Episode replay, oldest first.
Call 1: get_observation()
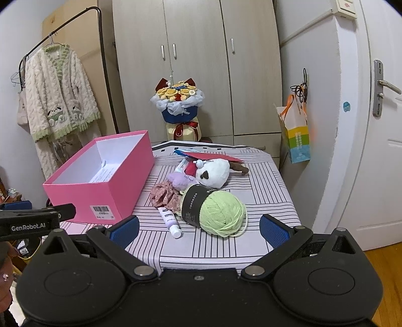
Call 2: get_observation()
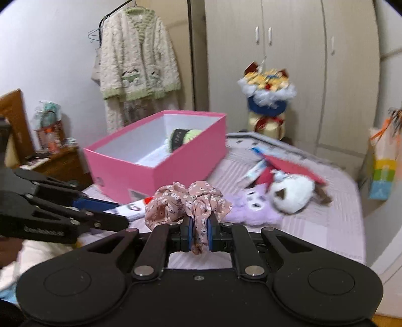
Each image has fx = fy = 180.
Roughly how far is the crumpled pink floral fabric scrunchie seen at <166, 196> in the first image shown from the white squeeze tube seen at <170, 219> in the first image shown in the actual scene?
Approximately 0.052 meters.
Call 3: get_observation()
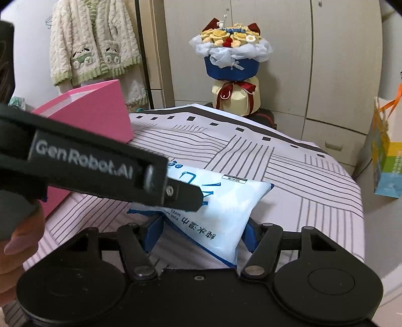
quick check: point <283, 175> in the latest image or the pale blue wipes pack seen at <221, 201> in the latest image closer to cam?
It looks like the pale blue wipes pack seen at <221, 201> in the latest image is nearer.
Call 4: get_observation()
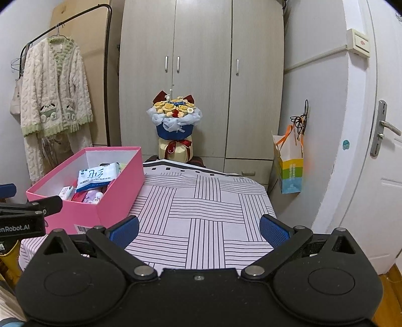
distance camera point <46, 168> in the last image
Estimated at 1.213 meters.
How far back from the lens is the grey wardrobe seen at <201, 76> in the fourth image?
It's 1.019 meters away.
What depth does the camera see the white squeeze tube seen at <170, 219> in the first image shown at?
It's roughly 0.347 meters from the lens.
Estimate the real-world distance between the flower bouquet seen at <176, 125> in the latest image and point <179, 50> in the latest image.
About 0.520 meters apart.
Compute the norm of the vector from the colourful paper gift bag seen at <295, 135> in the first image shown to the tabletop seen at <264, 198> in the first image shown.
roughly 0.503 meters
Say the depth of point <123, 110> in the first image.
About 1.352 meters.
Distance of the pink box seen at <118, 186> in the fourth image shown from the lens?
Roughly 0.360 meters.
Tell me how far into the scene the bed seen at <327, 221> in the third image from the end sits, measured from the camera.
Roughly 0.287 meters.
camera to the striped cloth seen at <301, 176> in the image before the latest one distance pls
0.227 meters or so.
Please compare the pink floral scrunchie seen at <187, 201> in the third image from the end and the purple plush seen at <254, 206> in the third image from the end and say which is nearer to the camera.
The pink floral scrunchie sits closer.
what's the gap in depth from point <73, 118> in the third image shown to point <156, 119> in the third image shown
Point <156, 119> in the third image shown is farther by 0.207 meters.
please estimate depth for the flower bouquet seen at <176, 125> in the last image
Estimated at 0.879 meters.
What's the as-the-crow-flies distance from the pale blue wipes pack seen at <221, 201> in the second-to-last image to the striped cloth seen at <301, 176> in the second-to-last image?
About 0.157 meters.
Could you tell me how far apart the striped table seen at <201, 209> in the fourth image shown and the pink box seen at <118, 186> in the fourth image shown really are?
Straight line: 0.210 meters.
